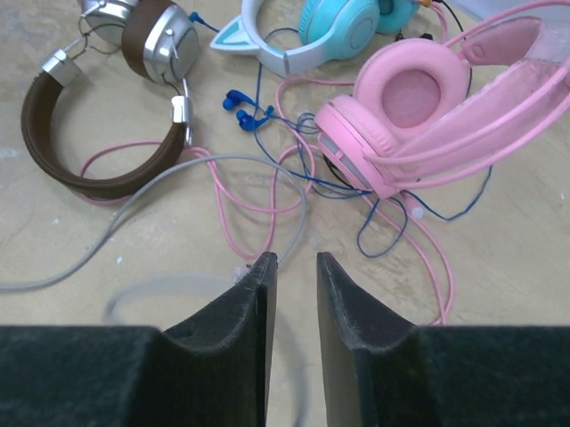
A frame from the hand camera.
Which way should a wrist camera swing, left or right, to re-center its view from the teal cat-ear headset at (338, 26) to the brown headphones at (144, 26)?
left

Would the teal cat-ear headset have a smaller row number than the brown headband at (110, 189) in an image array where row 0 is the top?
yes

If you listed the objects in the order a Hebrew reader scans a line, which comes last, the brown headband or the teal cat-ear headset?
the brown headband

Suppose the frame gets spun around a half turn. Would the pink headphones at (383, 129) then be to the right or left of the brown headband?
left

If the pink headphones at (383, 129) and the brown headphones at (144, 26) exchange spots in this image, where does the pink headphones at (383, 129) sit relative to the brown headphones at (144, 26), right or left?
left

